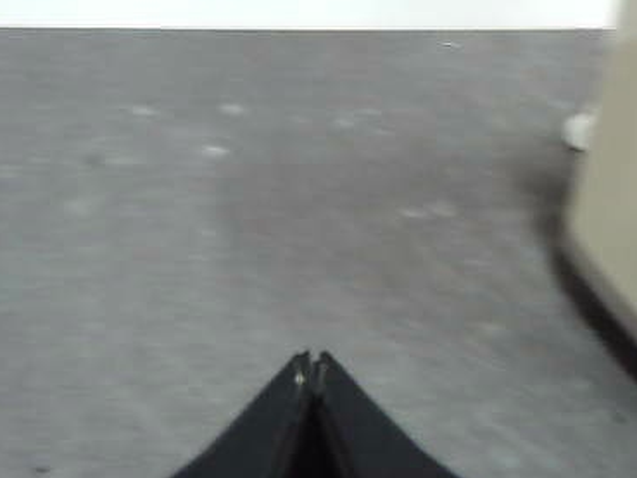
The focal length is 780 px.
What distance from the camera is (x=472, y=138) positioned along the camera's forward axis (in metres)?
0.55

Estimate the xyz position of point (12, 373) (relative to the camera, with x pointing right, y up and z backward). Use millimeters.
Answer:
(-122, -54, -314)

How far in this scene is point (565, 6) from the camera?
792 millimetres

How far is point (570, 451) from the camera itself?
0.980ft

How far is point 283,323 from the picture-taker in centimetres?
35.4

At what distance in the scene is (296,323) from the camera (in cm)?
35.4

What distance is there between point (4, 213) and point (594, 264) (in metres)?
0.30

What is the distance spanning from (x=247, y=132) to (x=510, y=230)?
196mm

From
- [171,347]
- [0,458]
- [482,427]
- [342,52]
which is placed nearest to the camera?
[0,458]

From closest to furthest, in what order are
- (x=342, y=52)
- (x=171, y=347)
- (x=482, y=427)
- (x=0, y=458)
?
(x=0, y=458)
(x=482, y=427)
(x=171, y=347)
(x=342, y=52)

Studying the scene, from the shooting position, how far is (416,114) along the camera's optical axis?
22.76 inches

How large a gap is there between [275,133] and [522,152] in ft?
0.55

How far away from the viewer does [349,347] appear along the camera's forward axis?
34.2 centimetres

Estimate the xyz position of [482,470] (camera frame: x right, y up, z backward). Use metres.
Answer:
(0.059, -0.084, -0.287)

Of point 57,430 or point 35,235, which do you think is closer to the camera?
point 57,430

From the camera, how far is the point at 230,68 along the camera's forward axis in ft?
2.10

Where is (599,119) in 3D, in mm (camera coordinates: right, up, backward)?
(127, 54, -354)

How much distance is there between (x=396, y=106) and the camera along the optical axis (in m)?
0.59

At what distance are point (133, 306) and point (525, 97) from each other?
1.282ft

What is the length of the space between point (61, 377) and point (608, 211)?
0.24 metres

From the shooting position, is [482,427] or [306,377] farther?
[482,427]

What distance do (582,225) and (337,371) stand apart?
281 mm

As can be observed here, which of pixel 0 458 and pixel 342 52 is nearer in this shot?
pixel 0 458
